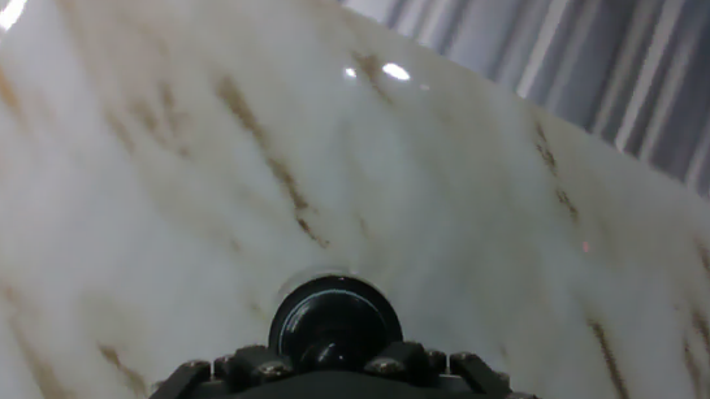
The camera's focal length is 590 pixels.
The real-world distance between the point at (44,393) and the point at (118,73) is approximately 20.5 cm.
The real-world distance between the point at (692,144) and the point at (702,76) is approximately 5.4 cm.
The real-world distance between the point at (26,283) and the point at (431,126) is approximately 27.9 cm.
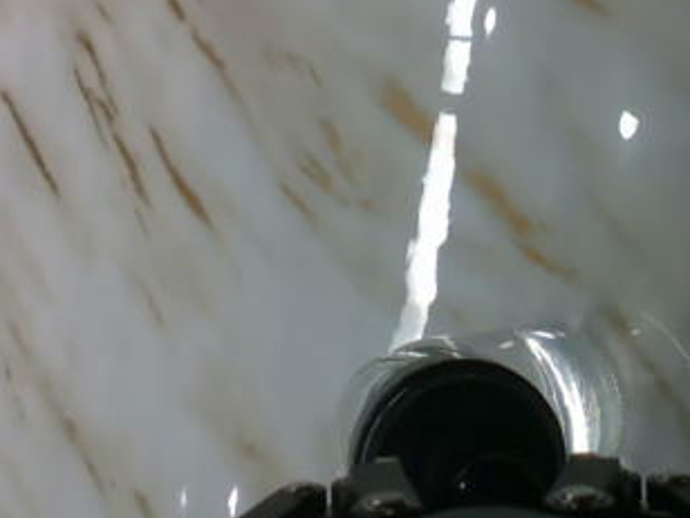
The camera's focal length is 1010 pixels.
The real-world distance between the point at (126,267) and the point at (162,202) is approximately 4.5 cm.
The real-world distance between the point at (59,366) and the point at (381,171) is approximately 25.6 cm.
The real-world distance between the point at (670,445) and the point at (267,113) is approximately 25.7 cm.
